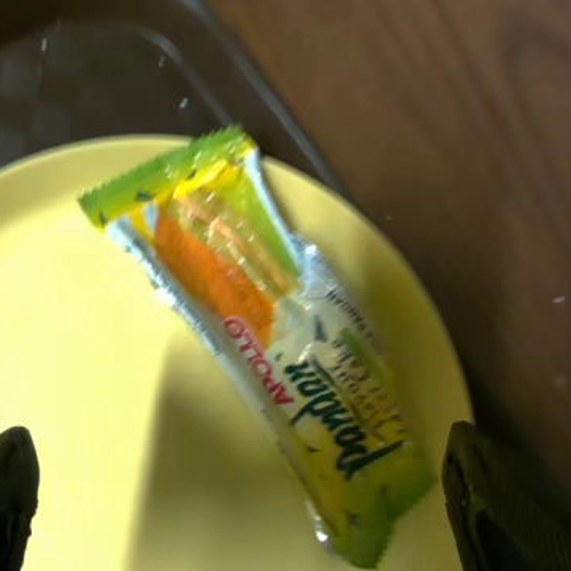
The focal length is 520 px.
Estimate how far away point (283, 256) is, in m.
0.154
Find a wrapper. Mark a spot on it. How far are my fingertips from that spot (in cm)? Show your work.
Where the fingertips would meet: pixel (228, 472), depth ≈ 9.5 cm
Wrapper: pixel (243, 278), depth ≈ 15.2 cm
Ahead = object depth - fingertip depth = 15.2 - 9.5 = 5.7 cm
Right of the fingertips ≈ 0.4 cm
Down from the fingertips ≈ -3.6 cm
Straight-line distance = √(ahead² + right² + down²) = √(5.7² + 0.4² + (-3.6)²) = 6.8 cm
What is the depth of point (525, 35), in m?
0.231
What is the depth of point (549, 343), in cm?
20.4
